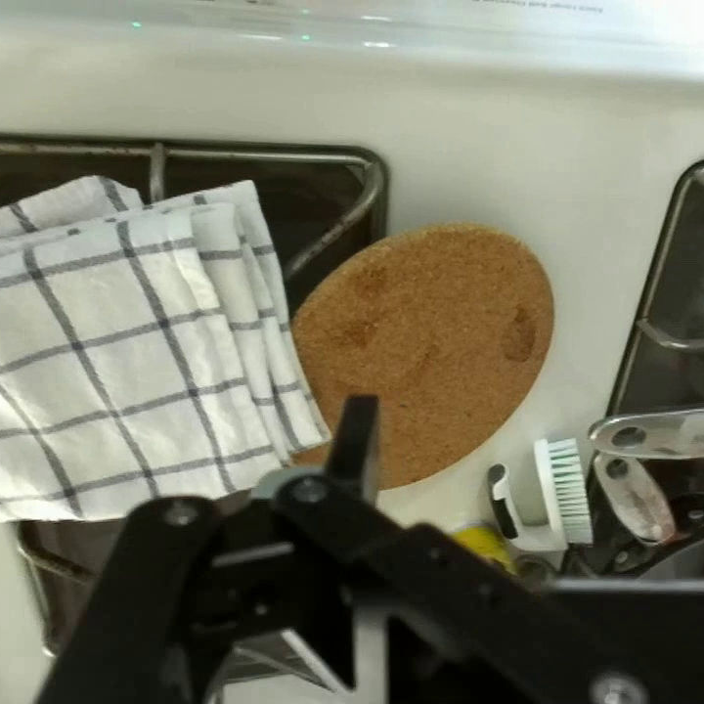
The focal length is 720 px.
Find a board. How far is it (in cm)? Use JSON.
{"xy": [432, 341], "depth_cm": 36.9}
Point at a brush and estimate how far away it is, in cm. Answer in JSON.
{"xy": [564, 494], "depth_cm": 51.0}
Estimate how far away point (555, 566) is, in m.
0.57
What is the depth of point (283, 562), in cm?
11.4
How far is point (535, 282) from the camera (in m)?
0.38
